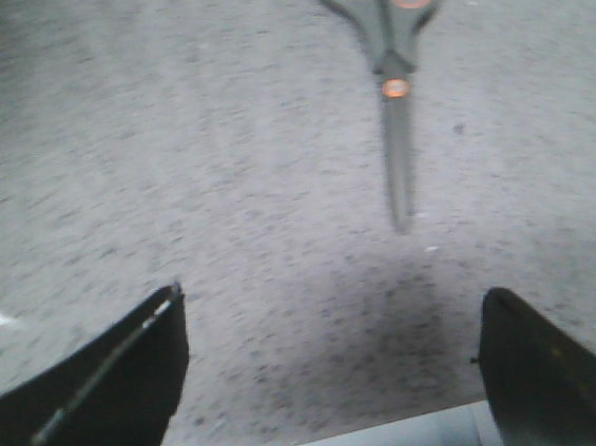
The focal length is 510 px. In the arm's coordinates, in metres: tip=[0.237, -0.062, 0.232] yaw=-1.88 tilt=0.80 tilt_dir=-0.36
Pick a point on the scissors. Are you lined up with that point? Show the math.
Scissors: pixel (389, 57)
Where the gripper would land if lowered straight down: (331, 372)
Offset right in the picture: about 0.036 m
Offset up in the picture: about 0.166 m
Picture right, in the arm's axes = (cos(yaw), sin(yaw)) = (cos(-1.88), sin(-1.88)) = (-0.304, -0.953)
Picture up, in the arm's axes = (-sin(yaw), cos(yaw)) = (0.953, -0.304)
Move = offset right * picture right + offset up * picture up = 0.036 * (-0.304, -0.953) + 0.166 * (0.953, -0.304) = (0.147, -0.085) m
New position = tip + move = (0.237, -0.062) + (0.147, -0.085) = (0.384, -0.147) m
Length of the move = sqrt(0.147^2 + (-0.085)^2) = 0.170 m
Lined up (within 0.02 m)? 0.170 >= 0.02, so no
